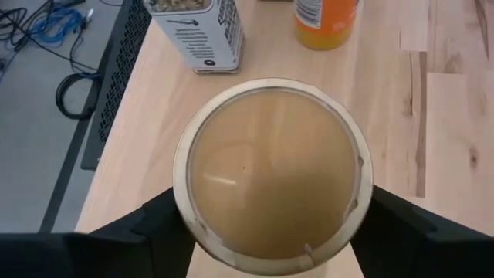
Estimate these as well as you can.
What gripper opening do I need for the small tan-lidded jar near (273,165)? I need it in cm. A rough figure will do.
6 centimeters
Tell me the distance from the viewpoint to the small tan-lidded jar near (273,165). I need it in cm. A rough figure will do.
8 centimeters
